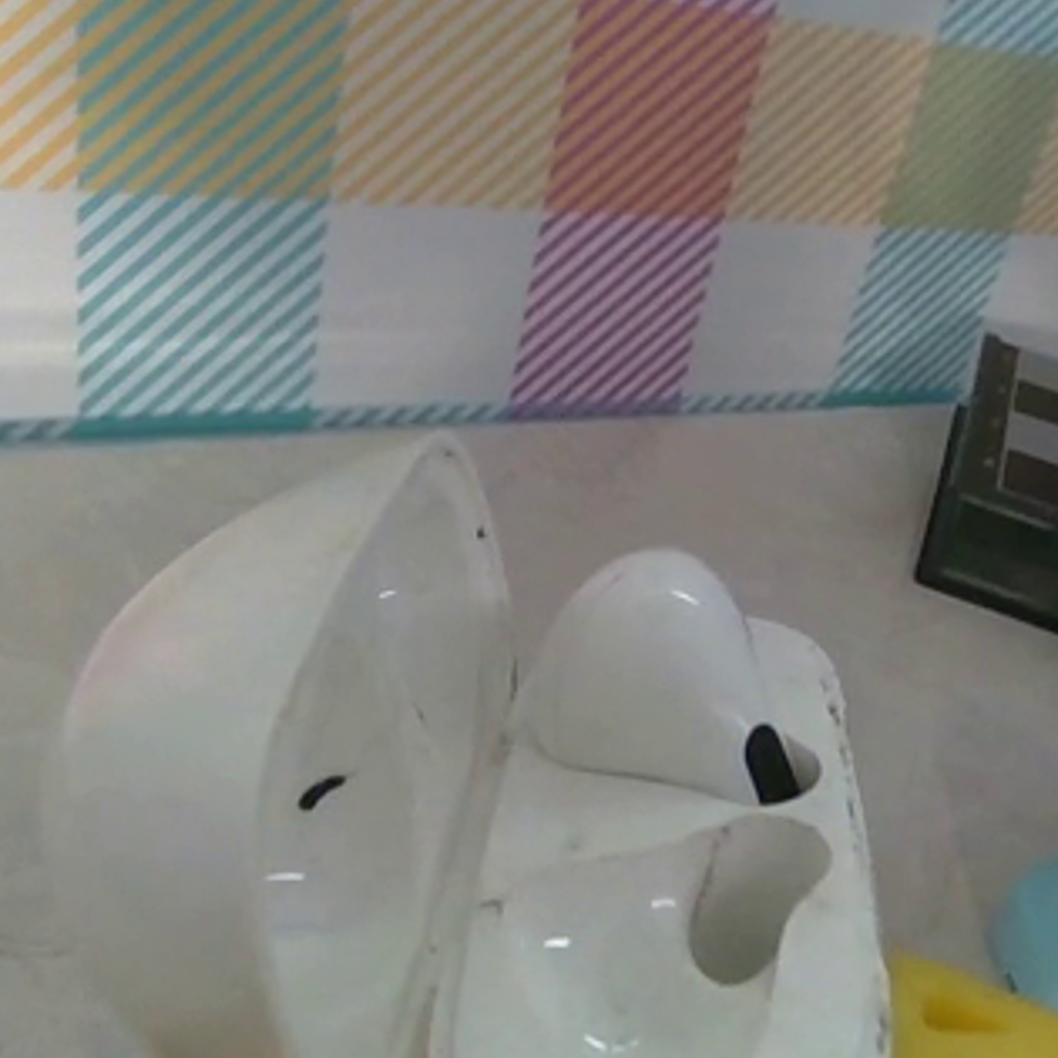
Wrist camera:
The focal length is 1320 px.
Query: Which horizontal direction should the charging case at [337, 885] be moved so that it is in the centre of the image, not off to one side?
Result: right
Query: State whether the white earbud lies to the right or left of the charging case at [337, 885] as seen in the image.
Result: right
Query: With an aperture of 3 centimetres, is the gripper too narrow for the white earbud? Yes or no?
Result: no
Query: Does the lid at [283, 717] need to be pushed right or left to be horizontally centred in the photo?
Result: right
